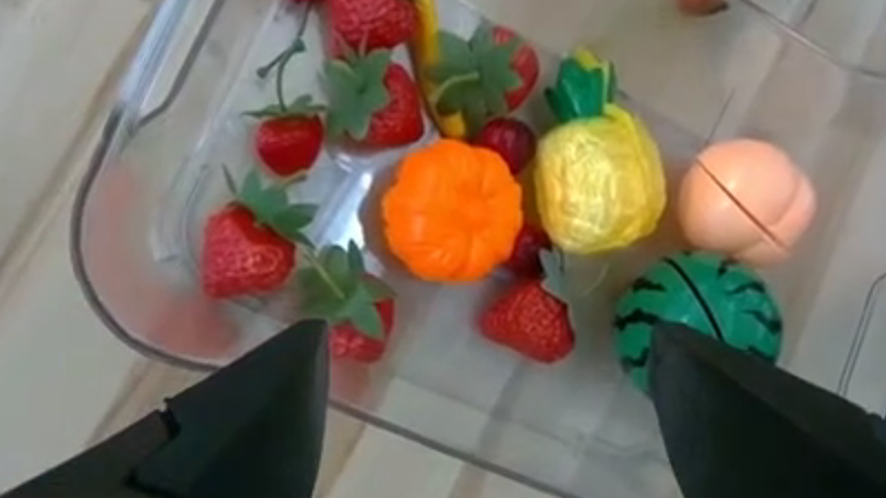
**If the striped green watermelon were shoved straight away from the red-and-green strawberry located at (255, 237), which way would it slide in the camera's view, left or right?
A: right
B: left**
A

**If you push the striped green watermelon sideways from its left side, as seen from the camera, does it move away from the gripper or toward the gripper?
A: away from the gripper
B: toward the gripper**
A

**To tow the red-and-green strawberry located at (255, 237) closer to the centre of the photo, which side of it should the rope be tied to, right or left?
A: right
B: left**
A

